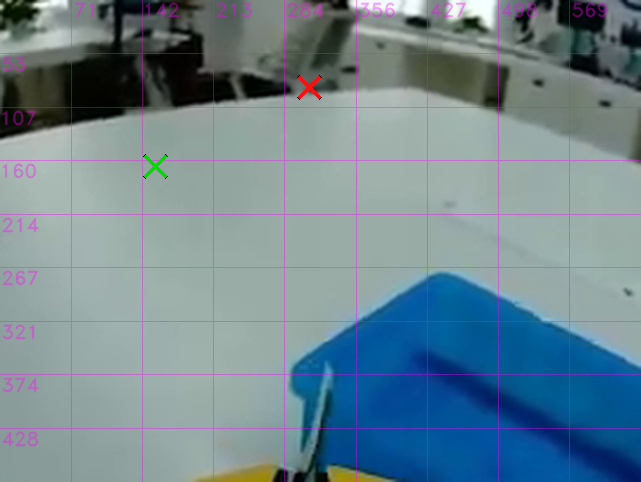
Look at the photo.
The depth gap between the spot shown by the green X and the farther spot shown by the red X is 67.3 inches.
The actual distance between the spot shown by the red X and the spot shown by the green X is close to 71.9 inches.
